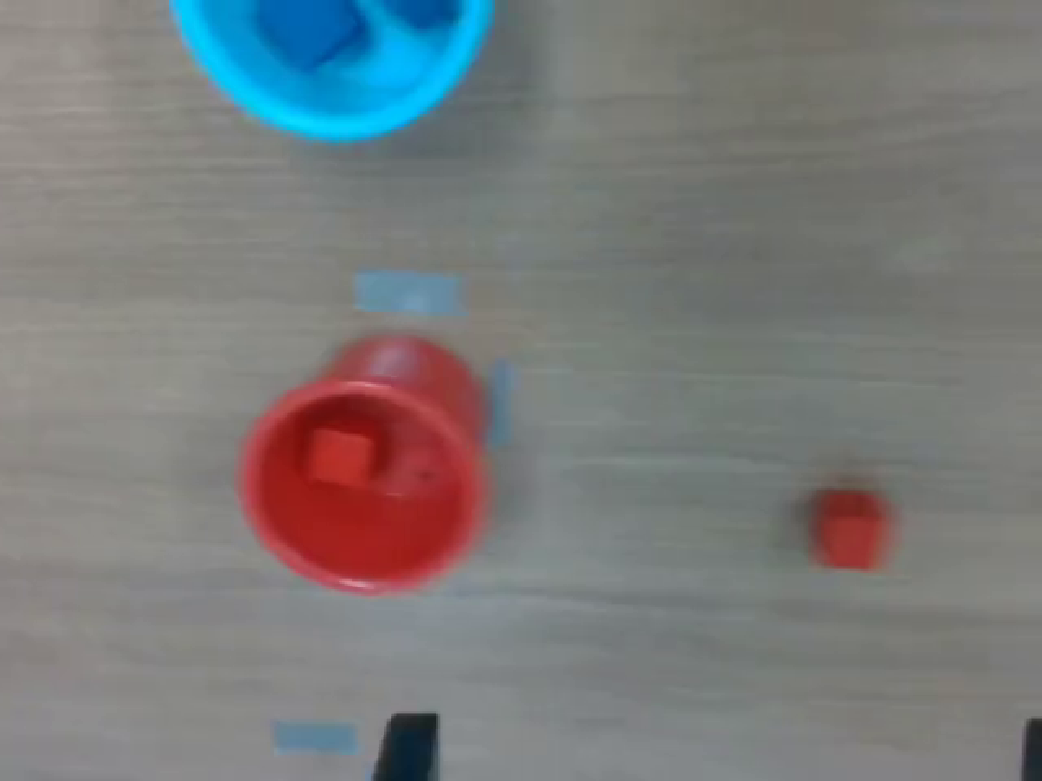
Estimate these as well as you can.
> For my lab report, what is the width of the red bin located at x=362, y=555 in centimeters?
9
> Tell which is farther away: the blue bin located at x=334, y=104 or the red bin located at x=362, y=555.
red bin
